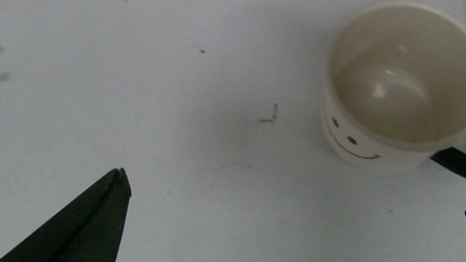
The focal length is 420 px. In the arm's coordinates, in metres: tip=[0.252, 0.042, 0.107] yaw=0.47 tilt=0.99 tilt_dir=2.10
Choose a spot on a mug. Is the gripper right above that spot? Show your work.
Mug: at (410, 73)
Spot straight below the gripper: (284, 247)
Offset right in the picture: about 0.098 m
Offset up in the picture: about 0.122 m
Picture right, in the arm's axes = (cos(yaw), sin(yaw)) = (cos(0.47), sin(0.47)) = (0.892, 0.453)
Picture up, in the arm's axes = (-sin(yaw), cos(yaw)) = (-0.453, 0.892)
Move = offset right * picture right + offset up * picture up = 0.098 * (0.892, 0.453) + 0.122 * (-0.453, 0.892) = (0.032, 0.153) m
Target = tip + move = (0.252, 0.042) + (0.032, 0.153) = (0.284, 0.195) m
Length of the move = sqrt(0.032^2 + 0.153^2) = 0.156 m
Lined up (within 0.02 m)? 0.156 >= 0.02, so no
